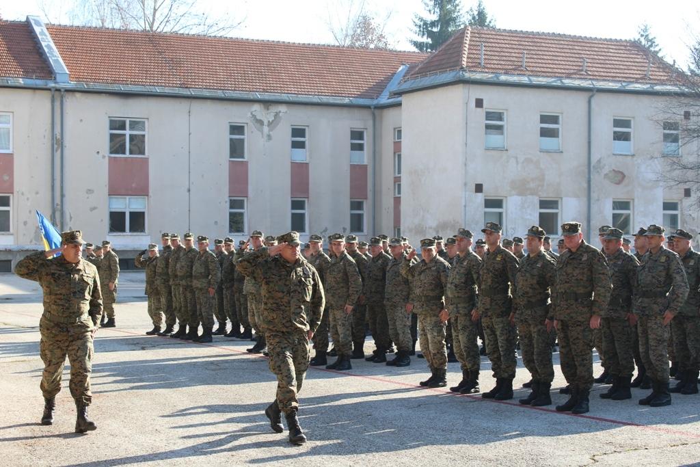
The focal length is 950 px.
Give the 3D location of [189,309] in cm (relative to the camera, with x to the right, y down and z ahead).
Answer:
(-307, 145, 1816)

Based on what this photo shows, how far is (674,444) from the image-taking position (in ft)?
29.6

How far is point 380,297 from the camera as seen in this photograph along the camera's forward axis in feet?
51.4

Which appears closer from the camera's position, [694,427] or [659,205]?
[694,427]

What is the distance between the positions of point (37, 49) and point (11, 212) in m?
6.39

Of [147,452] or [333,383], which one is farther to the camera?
[333,383]

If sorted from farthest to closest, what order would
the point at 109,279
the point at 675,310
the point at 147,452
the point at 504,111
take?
the point at 504,111 → the point at 109,279 → the point at 675,310 → the point at 147,452

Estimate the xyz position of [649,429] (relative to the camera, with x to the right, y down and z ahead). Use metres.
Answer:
(3.07, 2.00, 9.77)

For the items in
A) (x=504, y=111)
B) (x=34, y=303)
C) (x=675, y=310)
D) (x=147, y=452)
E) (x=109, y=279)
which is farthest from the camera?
(x=504, y=111)

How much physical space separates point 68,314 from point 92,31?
3084cm

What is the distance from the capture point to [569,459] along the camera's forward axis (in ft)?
27.6

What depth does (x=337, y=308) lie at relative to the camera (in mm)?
14688

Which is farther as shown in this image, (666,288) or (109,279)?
(109,279)

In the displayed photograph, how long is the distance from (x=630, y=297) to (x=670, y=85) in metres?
23.8

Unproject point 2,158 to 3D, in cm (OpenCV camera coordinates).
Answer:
(-1255, -271, 3441)

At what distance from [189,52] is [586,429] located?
31842mm

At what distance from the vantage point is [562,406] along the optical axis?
10781mm

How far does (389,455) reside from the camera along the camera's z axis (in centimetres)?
856

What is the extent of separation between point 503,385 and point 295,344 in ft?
10.8

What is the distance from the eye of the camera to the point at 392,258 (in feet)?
50.4

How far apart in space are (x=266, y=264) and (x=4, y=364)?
6.55 m

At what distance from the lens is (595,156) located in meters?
33.3

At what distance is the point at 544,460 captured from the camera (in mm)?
8352
